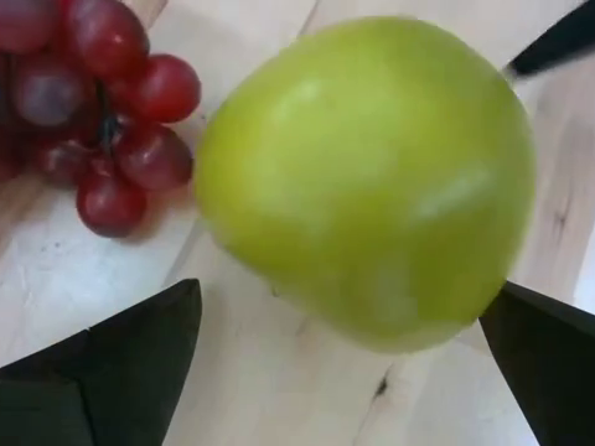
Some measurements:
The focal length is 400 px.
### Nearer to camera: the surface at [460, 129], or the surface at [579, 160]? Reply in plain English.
In this photo, of the surface at [460, 129] and the surface at [579, 160], the one closer to the camera is the surface at [460, 129].

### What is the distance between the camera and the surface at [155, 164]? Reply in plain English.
From the lens, the surface at [155, 164] is about 4.0 in away.

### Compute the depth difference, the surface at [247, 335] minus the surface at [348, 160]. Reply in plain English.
The camera's distance to the surface at [247, 335] is greater than its distance to the surface at [348, 160] by 2.0 in.

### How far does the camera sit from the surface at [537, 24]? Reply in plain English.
Looking through the camera, the surface at [537, 24] is about 6.5 in away.

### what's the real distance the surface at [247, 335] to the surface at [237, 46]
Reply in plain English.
Measured point to point, the surface at [247, 335] and the surface at [237, 46] are 3.8 in apart.

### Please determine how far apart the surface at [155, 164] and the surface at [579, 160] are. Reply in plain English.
In the real scene, the surface at [155, 164] and the surface at [579, 160] are separated by 6.3 in, point to point.

